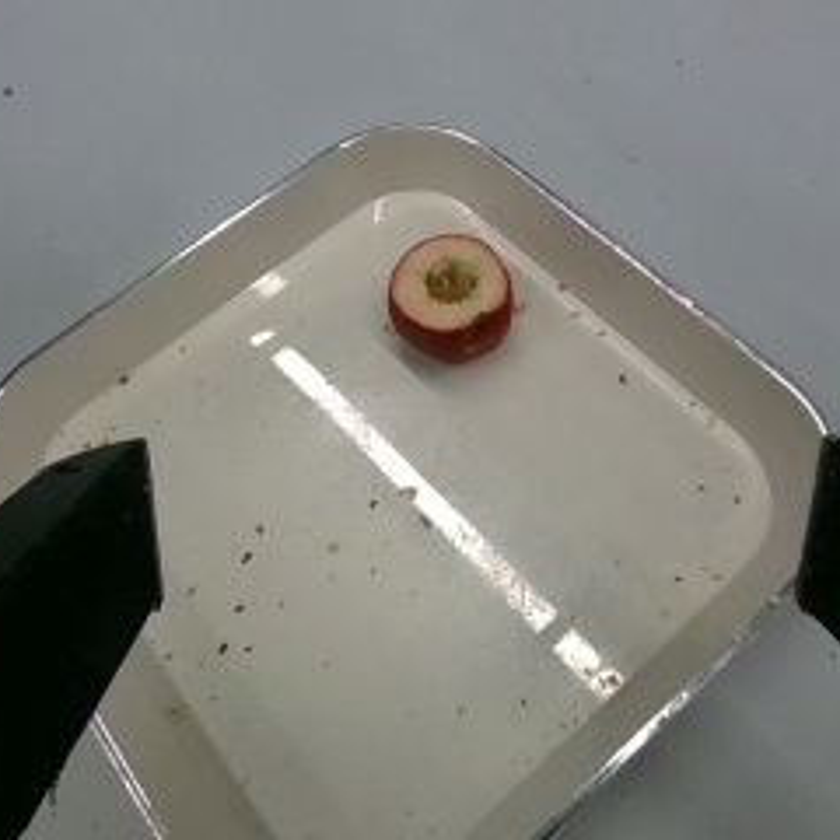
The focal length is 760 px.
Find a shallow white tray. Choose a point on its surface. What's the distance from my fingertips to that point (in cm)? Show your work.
Where the fingertips would meet: at (468, 463), depth ≈ 11.2 cm
Shallow white tray: at (477, 544), depth ≈ 16.6 cm
Forward = object depth − fingertip depth = 16.6 − 11.2 = 5.4 cm
Right of the fingertips ≈ 0.6 cm
Down from the fingertips ≈ 2.1 cm
Distance = √(forward² + right² + down²) = √(5.4² + 0.6² + 2.1²) = 5.8 cm
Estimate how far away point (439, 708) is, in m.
0.153
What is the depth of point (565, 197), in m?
0.209
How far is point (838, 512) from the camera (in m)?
0.089
